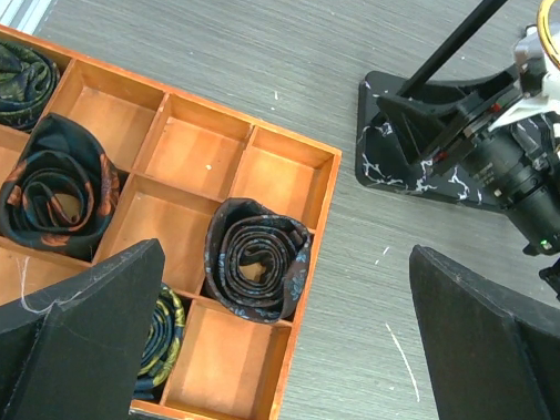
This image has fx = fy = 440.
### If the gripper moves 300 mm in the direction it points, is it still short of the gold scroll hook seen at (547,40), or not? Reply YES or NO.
NO

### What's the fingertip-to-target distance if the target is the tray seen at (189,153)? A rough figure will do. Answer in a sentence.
That's about 302 mm.

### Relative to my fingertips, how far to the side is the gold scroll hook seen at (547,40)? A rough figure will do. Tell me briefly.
Should be 164 mm right.

